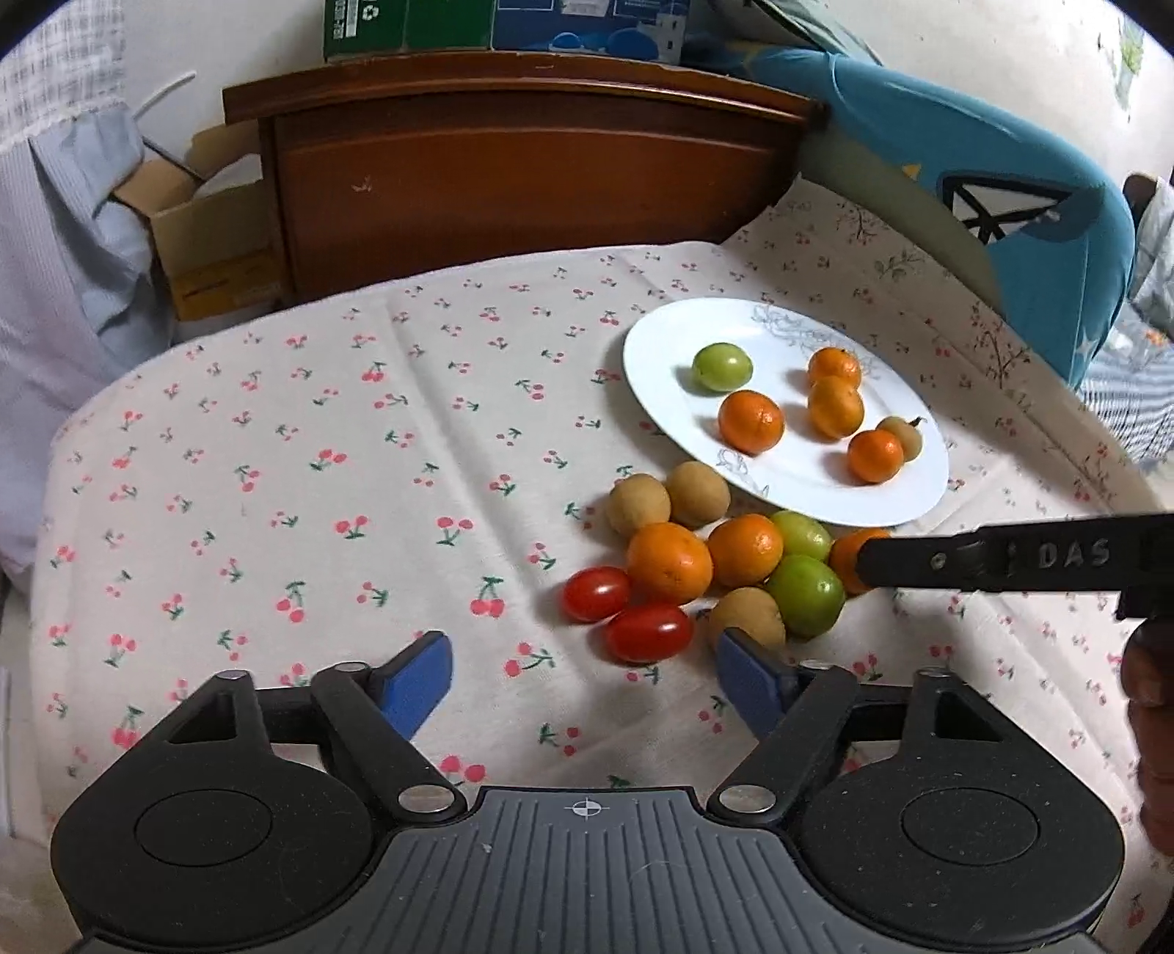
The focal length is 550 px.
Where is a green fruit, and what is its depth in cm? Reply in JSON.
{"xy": [805, 588], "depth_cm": 19.2}
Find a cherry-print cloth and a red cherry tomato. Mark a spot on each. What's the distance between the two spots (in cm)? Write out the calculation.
Cherry-print cloth: at (307, 488), depth ≈ 22.1 cm
Red cherry tomato: at (596, 594), depth ≈ 19.0 cm
Difference across the image ≈ 13.4 cm
Depth difference = 22.1 − 19.0 = 3.1 cm
Straight-line distance = √(difference across the image² + depth difference²) = √(13.4² + 3.1²) = 13.8 cm
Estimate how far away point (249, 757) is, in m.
0.061
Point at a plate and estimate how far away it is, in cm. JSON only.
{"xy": [800, 475], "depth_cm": 26.0}
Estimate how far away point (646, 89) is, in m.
0.321
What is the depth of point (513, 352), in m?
0.304
